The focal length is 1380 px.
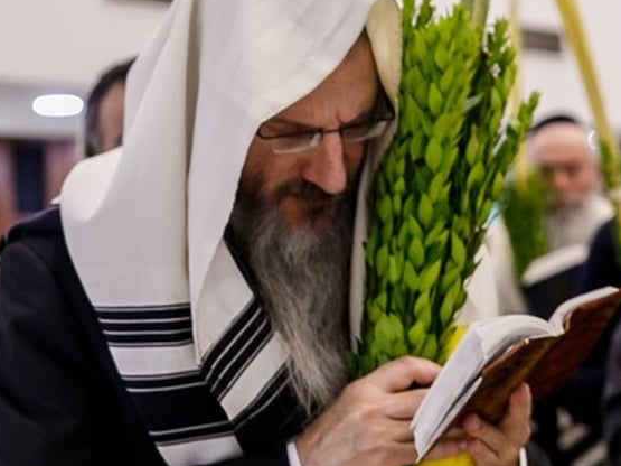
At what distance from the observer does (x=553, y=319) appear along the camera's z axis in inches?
57.5

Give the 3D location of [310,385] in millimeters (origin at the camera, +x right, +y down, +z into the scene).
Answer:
(0, 179, 1619)

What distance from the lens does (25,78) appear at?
7942mm

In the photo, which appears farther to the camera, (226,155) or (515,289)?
(515,289)

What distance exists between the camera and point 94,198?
1664 mm

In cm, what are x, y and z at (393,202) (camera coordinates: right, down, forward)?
(10, -4, 160)

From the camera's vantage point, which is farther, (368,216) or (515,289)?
(515,289)

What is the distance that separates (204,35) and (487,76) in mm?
341

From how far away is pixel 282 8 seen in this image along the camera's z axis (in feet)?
5.28

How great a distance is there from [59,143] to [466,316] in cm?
1113

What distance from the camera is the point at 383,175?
1641 millimetres

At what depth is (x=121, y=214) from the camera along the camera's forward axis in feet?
5.22

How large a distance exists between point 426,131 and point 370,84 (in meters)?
0.12

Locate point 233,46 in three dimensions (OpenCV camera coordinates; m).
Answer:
(-0.09, -0.21, 1.60)

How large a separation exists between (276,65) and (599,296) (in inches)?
17.5

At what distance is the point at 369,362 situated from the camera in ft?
5.30

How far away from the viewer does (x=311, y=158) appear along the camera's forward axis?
164 cm

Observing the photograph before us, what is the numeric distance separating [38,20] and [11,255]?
6474mm

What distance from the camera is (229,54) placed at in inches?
62.9

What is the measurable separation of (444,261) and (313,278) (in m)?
0.18

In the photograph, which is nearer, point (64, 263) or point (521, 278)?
point (64, 263)
